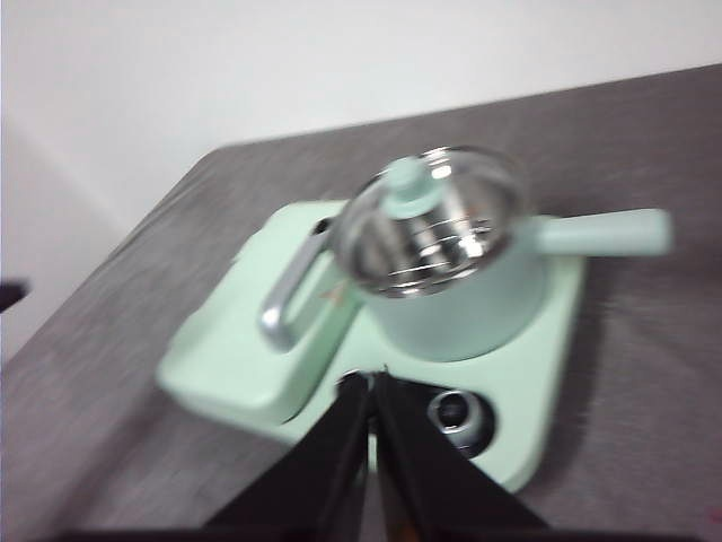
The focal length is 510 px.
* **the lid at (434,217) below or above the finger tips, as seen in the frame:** above
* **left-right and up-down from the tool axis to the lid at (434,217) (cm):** right 4.6; down 2.6
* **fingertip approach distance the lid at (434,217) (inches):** 9.9
